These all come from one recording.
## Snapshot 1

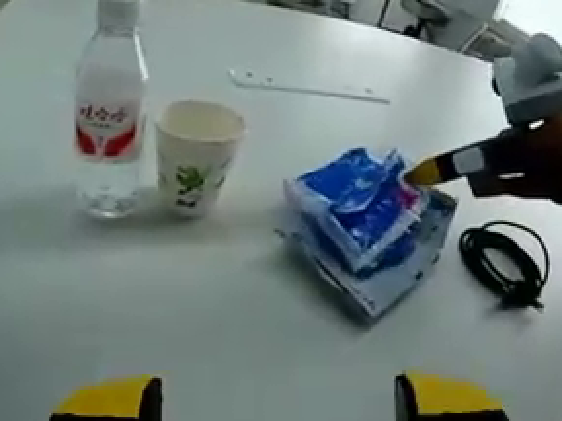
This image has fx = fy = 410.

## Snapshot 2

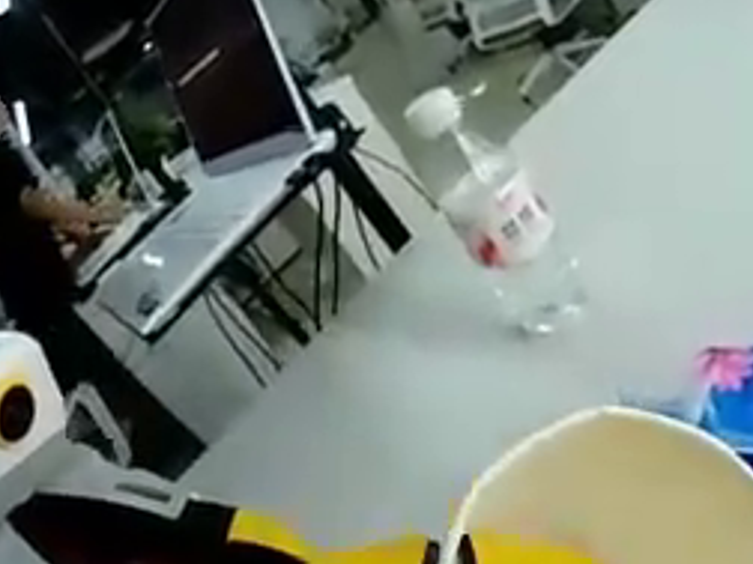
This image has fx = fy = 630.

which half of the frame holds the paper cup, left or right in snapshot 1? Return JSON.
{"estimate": "left"}
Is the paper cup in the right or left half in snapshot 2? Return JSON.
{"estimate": "right"}
